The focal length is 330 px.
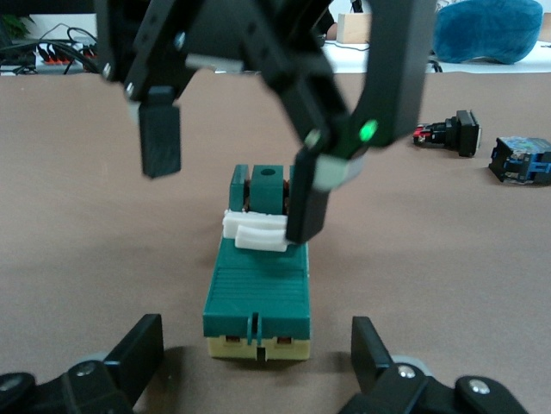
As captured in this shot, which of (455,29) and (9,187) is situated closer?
(9,187)

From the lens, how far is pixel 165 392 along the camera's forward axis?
0.133m

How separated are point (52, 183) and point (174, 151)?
0.570 feet

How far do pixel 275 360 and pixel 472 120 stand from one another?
12.01 inches

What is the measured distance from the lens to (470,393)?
0.094 metres

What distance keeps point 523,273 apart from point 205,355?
0.596 feet

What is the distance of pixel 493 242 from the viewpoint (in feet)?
0.705

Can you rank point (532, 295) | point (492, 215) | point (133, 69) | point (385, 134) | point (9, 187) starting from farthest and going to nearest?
1. point (9, 187)
2. point (492, 215)
3. point (532, 295)
4. point (133, 69)
5. point (385, 134)

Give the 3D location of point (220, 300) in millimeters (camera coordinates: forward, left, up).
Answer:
(134, 23, -36)

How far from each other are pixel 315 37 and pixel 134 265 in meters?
0.157

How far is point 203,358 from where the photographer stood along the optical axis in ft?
0.478

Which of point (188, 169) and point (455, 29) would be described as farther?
point (455, 29)

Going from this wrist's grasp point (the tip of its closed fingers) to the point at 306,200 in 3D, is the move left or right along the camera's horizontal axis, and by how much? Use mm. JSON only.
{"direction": "right", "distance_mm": 21}

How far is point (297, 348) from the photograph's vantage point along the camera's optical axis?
13.7 cm

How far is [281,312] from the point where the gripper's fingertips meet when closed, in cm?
4.3

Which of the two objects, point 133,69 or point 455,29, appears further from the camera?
point 455,29

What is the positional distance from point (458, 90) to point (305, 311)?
58.2cm

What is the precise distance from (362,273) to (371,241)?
0.033 metres

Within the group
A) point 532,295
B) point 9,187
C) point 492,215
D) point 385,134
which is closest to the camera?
point 385,134

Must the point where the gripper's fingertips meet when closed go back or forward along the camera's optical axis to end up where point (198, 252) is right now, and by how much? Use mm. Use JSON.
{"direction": "forward", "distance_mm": 43}

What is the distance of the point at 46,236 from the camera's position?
0.220m

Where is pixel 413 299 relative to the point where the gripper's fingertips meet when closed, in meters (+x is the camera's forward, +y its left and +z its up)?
(0.010, -0.081, 0.016)

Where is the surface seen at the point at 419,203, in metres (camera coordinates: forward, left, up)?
(0.255, -0.109, 0.005)

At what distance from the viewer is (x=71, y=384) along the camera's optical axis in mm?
100

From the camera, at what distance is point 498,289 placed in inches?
7.10

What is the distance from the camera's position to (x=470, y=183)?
0.933ft

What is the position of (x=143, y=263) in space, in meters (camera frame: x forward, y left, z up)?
(0.199, 0.080, -0.031)
